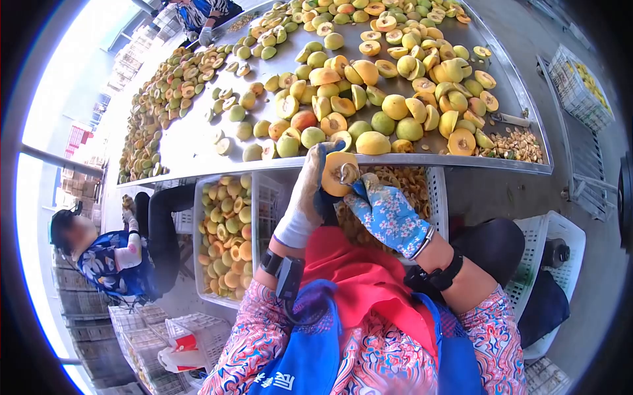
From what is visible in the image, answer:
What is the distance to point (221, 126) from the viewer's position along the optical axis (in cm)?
60.7

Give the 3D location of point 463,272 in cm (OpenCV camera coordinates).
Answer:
(20.0, 10.2, 23.0)

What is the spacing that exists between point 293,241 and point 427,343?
0.246m

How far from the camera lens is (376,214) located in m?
0.271

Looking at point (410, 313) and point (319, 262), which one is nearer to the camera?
point (410, 313)

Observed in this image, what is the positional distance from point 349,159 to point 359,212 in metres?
0.081

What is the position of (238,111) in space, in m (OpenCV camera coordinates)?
(-0.267, -0.278, 0.532)

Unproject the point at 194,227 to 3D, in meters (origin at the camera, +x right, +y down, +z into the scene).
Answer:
(-0.573, 0.107, 0.746)

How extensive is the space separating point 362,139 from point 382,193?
0.534 ft

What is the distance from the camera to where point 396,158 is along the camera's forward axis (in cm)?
35.6

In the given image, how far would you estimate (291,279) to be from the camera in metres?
0.279

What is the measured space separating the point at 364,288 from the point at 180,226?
3.162ft

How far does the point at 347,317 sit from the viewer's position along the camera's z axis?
249 millimetres

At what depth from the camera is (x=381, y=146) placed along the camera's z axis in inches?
14.41

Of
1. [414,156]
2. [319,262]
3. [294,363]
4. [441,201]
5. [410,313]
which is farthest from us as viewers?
[441,201]

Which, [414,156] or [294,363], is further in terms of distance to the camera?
[414,156]

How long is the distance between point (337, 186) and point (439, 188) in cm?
36.3

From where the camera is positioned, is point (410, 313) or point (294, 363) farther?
point (410, 313)

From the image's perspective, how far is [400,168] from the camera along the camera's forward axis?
701mm

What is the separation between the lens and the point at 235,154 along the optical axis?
1.829 ft

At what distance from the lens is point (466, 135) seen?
33.1 centimetres

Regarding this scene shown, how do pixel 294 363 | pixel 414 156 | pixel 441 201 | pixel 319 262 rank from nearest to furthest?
pixel 294 363 < pixel 414 156 < pixel 319 262 < pixel 441 201

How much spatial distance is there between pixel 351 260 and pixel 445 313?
0.854ft
